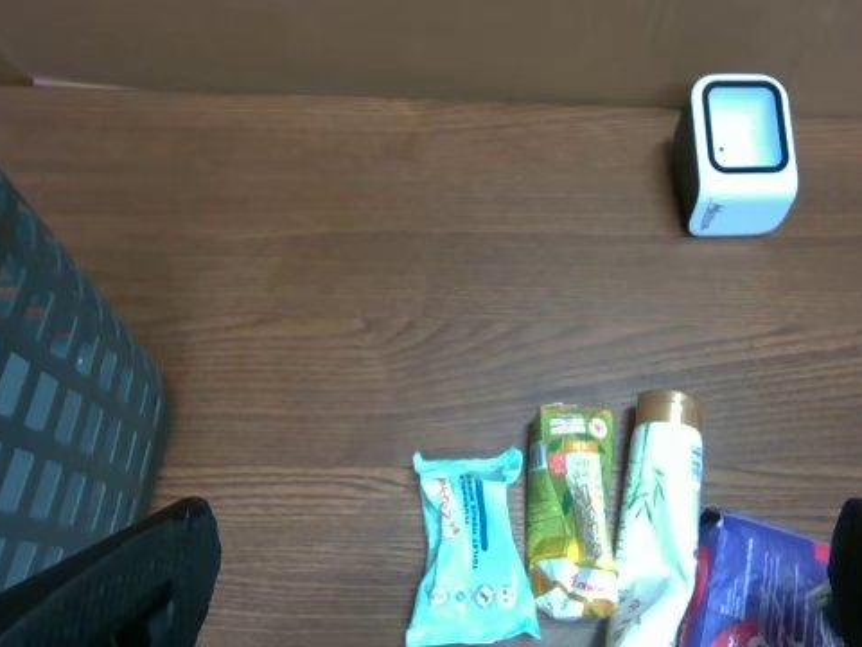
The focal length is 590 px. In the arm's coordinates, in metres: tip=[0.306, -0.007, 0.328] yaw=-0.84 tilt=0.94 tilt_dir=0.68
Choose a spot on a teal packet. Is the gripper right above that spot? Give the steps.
Teal packet: pixel (473, 610)
Where the gripper would land: (473, 603)
Error right in the picture: about 0.000 m
Error up in the picture: about -0.004 m
Picture right, in the arm's axes = (cos(yaw), sin(yaw)) = (cos(-0.84), sin(-0.84)) = (0.667, -0.745)
Picture up, in the arm's axes = (-sin(yaw), cos(yaw)) = (0.745, 0.667)
Move = error right * picture right + error up * picture up = 0.000 * (0.667, -0.745) + (-0.004) * (0.745, 0.667) = (-0.003, -0.003) m
Goal = tip + move = (0.306, -0.007) + (-0.003, -0.003) = (0.303, -0.010) m
Distance to move = sqrt((-0.003)^2 + (-0.003)^2) = 0.004 m
Lined up (within 0.02 m)? 0.004 < 0.02, so yes
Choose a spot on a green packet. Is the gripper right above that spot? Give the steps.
Green packet: pixel (573, 432)
Where the gripper would land: (473, 603)
Error right in the picture: about 0.063 m
Error up in the picture: about 0.106 m
Picture right, in the arm's axes = (cos(yaw), sin(yaw)) = (cos(-0.84), sin(-0.84)) = (0.667, -0.745)
Picture up, in the arm's axes = (-sin(yaw), cos(yaw)) = (0.745, 0.667)
Move = error right * picture right + error up * picture up = 0.063 * (0.667, -0.745) + 0.106 * (0.745, 0.667) = (0.121, 0.024) m
Goal = tip + move = (0.306, -0.007) + (0.121, 0.024) = (0.427, 0.017) m
Distance to move = sqrt(0.121^2 + 0.024^2) = 0.123 m
Lined up (within 0.02 m)? 0.123 >= 0.02, so no
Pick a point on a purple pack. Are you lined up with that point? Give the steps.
Purple pack: pixel (753, 610)
Where the gripper would land: (473, 603)
Error right in the picture: about 0.168 m
Error up in the picture: about -0.003 m
Picture right, in the arm's axes = (cos(yaw), sin(yaw)) = (cos(-0.84), sin(-0.84)) = (0.667, -0.745)
Picture up, in the arm's axes = (-sin(yaw), cos(yaw)) = (0.745, 0.667)
Move = error right * picture right + error up * picture up = 0.168 * (0.667, -0.745) + (-0.003) * (0.745, 0.667) = (0.110, -0.127) m
Goal = tip + move = (0.306, -0.007) + (0.110, -0.127) = (0.416, -0.134) m
Distance to move = sqrt(0.110^2 + (-0.127)^2) = 0.168 m
Lined up (within 0.02 m)? 0.168 >= 0.02, so no
